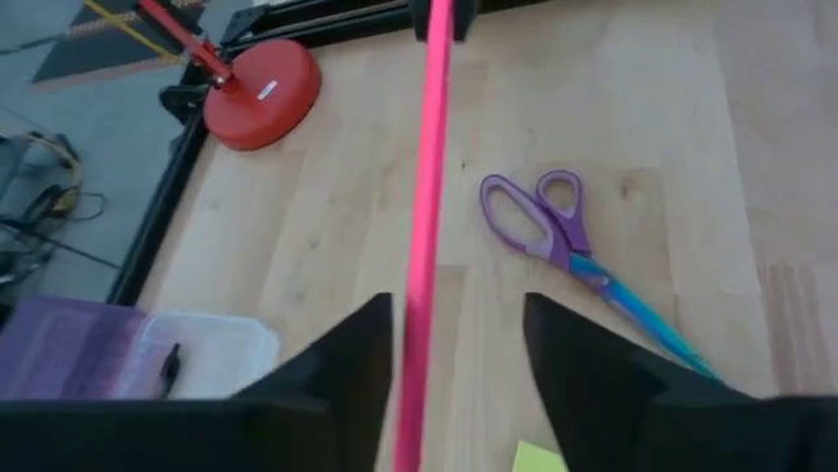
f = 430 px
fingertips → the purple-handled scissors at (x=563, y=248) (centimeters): 21.0
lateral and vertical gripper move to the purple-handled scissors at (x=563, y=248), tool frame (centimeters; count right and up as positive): 8.9, -5.3
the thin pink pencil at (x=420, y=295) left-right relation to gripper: left
